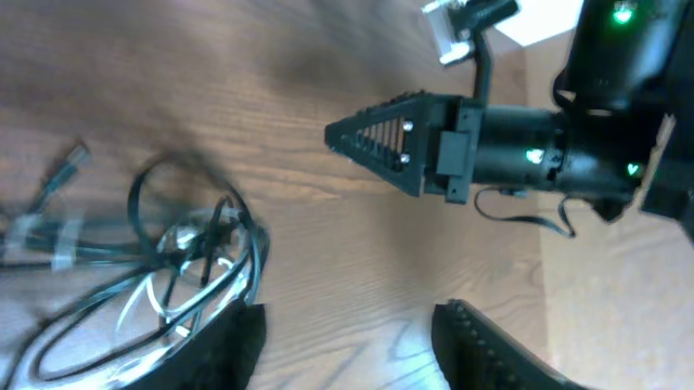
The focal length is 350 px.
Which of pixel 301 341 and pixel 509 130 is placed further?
pixel 301 341

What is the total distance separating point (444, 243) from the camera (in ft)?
1.861

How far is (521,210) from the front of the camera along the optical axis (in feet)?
2.582

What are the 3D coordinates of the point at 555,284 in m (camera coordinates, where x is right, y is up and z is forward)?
(0.492, -0.212, 0.835)

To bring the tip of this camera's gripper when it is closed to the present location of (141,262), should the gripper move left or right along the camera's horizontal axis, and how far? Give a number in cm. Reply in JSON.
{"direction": "left", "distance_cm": 16.2}

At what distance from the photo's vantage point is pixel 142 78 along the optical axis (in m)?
0.283

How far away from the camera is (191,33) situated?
0.312 metres

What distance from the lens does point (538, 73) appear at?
846mm

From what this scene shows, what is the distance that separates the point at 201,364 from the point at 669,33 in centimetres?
25.6

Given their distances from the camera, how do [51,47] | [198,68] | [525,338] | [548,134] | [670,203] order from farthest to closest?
[525,338], [198,68], [51,47], [548,134], [670,203]

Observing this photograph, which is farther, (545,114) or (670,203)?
(545,114)

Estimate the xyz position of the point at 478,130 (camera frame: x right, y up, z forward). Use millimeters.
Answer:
(77, 39, 211)

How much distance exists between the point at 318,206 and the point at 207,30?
204 mm

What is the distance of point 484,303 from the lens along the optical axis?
64.4 centimetres

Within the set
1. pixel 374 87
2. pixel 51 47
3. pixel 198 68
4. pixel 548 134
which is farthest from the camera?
pixel 374 87

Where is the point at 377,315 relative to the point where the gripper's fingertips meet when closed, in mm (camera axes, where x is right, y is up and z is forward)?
(37, -120, 355)

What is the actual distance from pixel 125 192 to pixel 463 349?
0.909ft

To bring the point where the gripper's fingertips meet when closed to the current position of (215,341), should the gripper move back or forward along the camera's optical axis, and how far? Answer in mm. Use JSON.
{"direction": "back", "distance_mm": 24}

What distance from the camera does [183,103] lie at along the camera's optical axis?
0.304m

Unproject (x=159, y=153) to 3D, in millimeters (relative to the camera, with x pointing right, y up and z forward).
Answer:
(-156, 35, 288)

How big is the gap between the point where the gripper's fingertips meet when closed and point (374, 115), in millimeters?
164

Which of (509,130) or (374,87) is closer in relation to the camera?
(509,130)

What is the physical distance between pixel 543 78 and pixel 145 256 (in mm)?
905

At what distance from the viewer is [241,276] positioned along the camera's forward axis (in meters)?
0.326

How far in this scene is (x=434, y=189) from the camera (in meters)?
0.229

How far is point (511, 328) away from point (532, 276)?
0.158m

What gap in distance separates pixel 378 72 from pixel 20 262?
421mm
